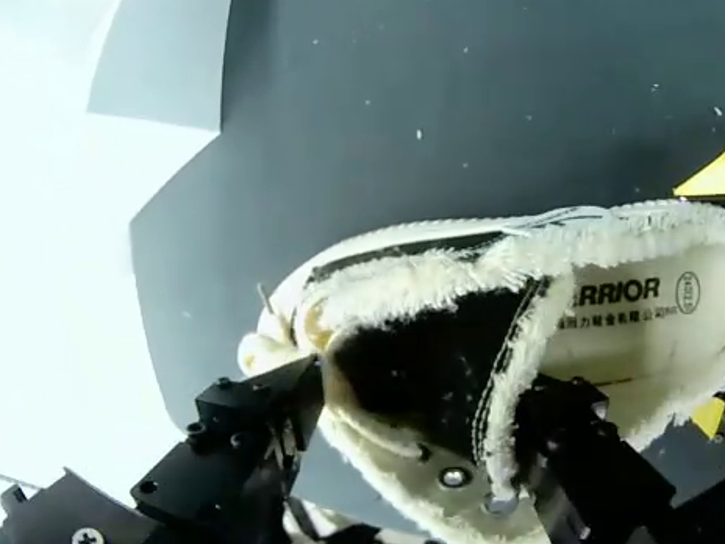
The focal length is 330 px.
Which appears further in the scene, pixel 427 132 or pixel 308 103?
pixel 308 103

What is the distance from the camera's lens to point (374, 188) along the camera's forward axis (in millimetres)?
186

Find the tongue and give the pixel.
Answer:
[422,375]

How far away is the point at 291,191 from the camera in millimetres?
225

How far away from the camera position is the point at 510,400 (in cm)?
7.9

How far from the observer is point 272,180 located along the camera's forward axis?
0.775ft

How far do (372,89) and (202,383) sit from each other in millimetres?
371

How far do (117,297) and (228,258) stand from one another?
114.0 centimetres

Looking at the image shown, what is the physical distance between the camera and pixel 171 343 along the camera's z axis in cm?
40.7

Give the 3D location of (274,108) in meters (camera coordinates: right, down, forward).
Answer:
(-0.073, -0.126, 0.231)

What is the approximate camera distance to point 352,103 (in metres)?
0.189

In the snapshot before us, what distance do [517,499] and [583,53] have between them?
190 mm

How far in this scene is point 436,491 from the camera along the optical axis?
84mm

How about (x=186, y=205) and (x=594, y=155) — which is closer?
(x=594, y=155)

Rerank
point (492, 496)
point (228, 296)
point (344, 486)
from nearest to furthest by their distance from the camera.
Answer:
point (492, 496)
point (344, 486)
point (228, 296)

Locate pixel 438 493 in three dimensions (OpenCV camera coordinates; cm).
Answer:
(2.1, 6.9, 8.4)

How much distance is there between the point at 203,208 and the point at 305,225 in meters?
0.151

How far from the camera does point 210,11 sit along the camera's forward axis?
0.251 meters
